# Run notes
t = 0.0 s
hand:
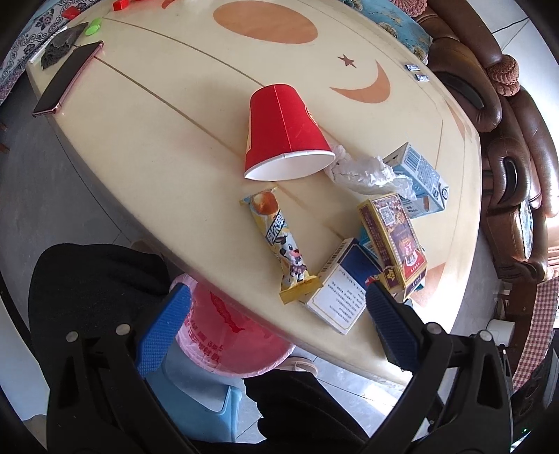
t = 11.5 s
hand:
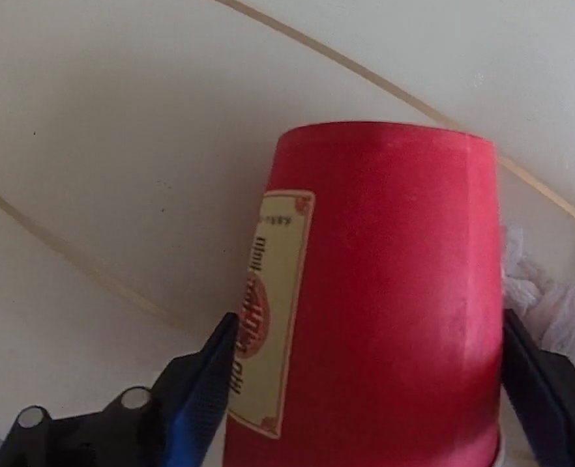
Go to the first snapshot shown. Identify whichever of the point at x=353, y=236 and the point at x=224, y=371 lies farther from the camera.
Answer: The point at x=224, y=371
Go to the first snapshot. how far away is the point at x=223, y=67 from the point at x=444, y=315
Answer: Approx. 52.9 centimeters
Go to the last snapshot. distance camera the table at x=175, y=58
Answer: Approx. 11.9 centimeters
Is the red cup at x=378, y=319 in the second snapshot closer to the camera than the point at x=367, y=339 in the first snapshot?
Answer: Yes
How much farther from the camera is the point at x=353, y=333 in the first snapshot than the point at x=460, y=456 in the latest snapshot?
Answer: 14.9 centimeters
